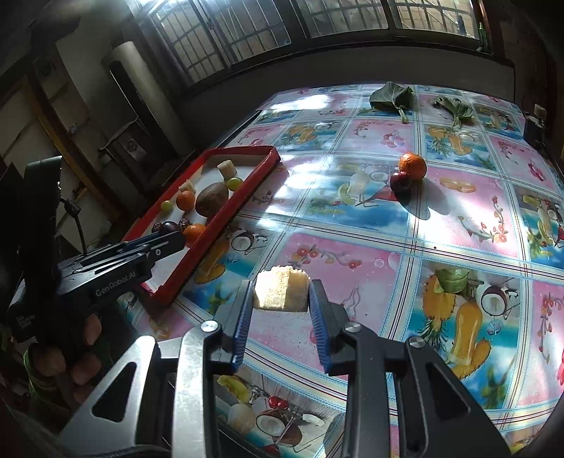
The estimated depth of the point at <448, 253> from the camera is 16.3 cm.
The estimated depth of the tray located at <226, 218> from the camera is 28.7 cm.
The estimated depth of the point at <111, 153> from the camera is 119.4 cm.
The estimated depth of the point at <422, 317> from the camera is 14.1 cm.
